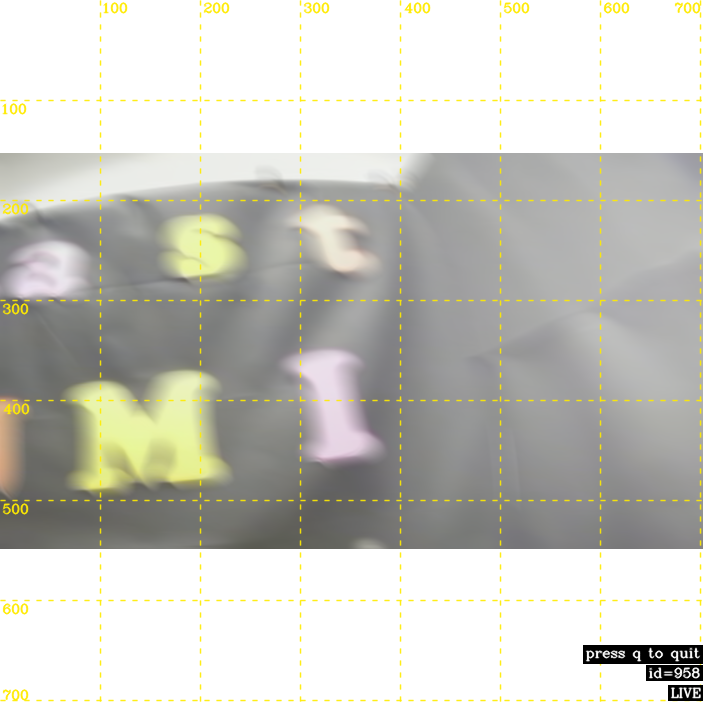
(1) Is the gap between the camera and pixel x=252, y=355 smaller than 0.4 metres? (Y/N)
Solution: N
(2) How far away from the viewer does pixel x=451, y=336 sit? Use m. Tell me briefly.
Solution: Roughly 1.149 metres from the viewpoint.
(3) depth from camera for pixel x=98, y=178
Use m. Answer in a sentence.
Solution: Pixel x=98, y=178 sits about 1.351 metres away.
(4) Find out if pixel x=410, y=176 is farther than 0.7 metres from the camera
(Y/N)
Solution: Y
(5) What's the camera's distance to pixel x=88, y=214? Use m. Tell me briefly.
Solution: Somewhere near 1.069 metres.
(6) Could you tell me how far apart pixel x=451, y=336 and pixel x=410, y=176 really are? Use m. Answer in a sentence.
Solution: They're about 0.638 metres apart.
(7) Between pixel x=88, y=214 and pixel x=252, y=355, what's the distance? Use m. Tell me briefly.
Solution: About 0.763 metres apart.
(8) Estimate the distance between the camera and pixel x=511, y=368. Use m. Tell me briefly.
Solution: Somewhere near 1.001 metres.
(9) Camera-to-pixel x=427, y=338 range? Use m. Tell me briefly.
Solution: About 1.134 metres from the camera.
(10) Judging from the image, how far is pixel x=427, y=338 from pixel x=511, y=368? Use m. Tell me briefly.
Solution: Best guess: 0.253 metres.
